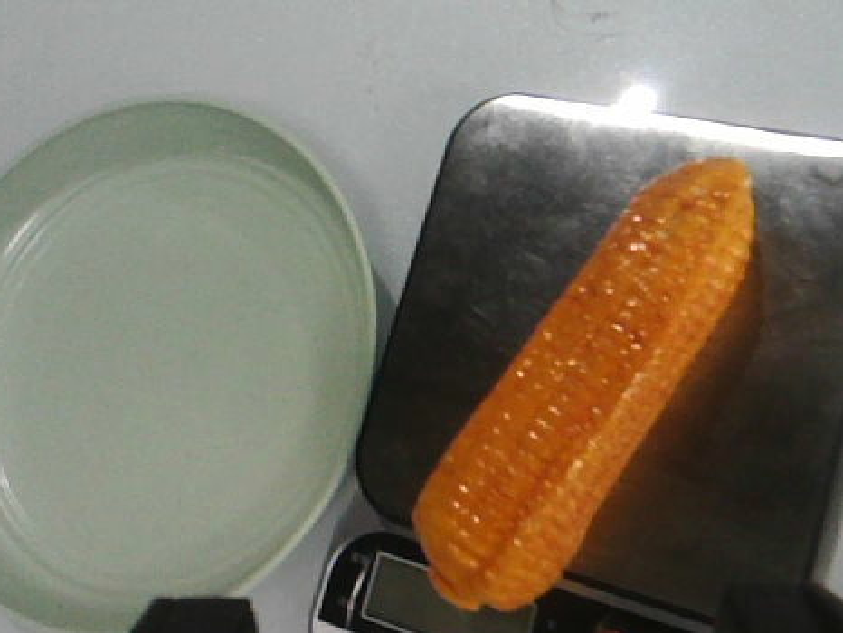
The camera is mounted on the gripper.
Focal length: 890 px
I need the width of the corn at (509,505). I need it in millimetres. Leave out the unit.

39

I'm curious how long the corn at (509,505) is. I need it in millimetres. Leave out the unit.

136

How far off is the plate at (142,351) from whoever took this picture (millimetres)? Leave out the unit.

347

